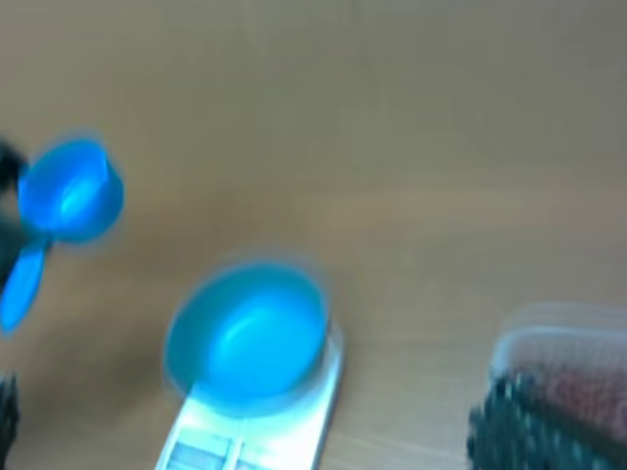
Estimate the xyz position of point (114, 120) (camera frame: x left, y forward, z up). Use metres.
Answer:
(0.339, 0.779, 0.195)

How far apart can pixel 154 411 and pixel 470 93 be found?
0.534m

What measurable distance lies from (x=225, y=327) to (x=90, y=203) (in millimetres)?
226

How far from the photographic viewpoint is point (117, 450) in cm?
52.0

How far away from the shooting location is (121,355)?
2.041 ft

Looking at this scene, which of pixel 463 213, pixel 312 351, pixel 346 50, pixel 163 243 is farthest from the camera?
pixel 163 243

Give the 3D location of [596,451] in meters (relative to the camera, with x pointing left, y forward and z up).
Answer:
(-0.039, 0.072, -0.030)

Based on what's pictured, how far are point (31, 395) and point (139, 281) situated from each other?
0.218 metres

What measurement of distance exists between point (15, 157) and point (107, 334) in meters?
0.327

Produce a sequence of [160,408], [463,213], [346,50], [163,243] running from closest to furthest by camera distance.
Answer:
[160,408], [346,50], [463,213], [163,243]

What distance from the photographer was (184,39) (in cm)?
64.5

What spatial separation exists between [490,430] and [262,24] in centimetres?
59.8

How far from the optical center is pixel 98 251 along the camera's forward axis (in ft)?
2.687

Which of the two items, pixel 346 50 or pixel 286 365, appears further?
pixel 346 50

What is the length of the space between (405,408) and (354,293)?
16.6 cm

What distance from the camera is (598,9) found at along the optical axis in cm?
50.9

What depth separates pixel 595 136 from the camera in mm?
597

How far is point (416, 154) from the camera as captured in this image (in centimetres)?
67.5

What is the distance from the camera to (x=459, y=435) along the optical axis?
46.6cm

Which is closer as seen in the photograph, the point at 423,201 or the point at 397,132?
the point at 397,132

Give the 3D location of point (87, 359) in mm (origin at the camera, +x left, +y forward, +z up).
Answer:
(311, 630, -173)

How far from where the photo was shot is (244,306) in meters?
0.545

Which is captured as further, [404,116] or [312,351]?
[404,116]
